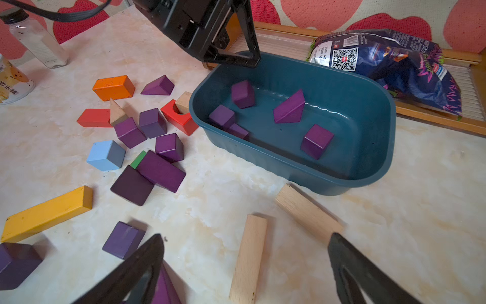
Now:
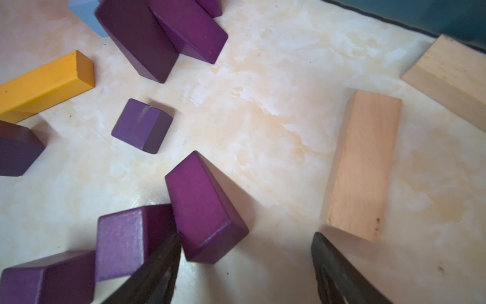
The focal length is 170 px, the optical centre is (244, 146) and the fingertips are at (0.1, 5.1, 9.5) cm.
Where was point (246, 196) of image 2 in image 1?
[187, 287]
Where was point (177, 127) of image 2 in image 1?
[147, 237]
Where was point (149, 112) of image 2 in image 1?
[130, 232]
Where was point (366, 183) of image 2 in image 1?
[249, 271]
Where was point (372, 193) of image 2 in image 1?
[252, 277]
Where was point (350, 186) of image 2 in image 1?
[241, 275]
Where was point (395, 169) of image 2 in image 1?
[270, 259]
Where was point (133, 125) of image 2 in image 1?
[118, 241]
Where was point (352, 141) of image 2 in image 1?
[244, 246]
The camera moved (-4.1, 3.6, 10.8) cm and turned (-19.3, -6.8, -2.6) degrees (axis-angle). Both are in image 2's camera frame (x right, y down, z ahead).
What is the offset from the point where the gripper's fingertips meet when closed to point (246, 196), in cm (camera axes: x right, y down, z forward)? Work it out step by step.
In image 1: (187, 287)
Lens distortion: small
Without the rotation = (187, 287) rotated by (19.3, 6.8, 2.6) degrees = (213, 205)
Shift in x = 213 - 246 = -33 px
Pixels from centre = 213 - 244 = -31 px
Depth = (focal length × move right - pixels from centre × move ahead) / shift = (170 × (-4.1) - (-31) × 10.8) / (-33) = (-697 - (-334.8)) / (-33) = -362.2 / (-33) = 11.0 cm
Right of the camera ≈ 0.1 cm
Down from the camera ≈ 3.0 cm
From the fingertips = (right, down, depth) - fingertips = (0.1, 3.0, 11.0) - (0.1, 5.1, 9.5) = (0.0, -2.1, 1.5) cm
Between the fingers? no
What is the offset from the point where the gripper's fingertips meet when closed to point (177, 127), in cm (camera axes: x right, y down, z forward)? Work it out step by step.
In image 1: (147, 237)
Lens distortion: small, but non-square pixels can throw off triangulation
Estimated depth ≈ 13.1 cm
Right of the camera = (x - centre x) × depth / focal length = (177 - 244) × 13.1 / 170 = -5.2 cm
Down from the camera = (y - centre y) × depth / focal length = (127 - 146) × 13.1 / 170 = -1.5 cm
From the fingertips = (right, down, depth) - fingertips = (-5.2, -1.5, 13.1) - (0.1, 5.1, 9.5) = (-5.3, -6.6, 3.6) cm
Between the fingers? no
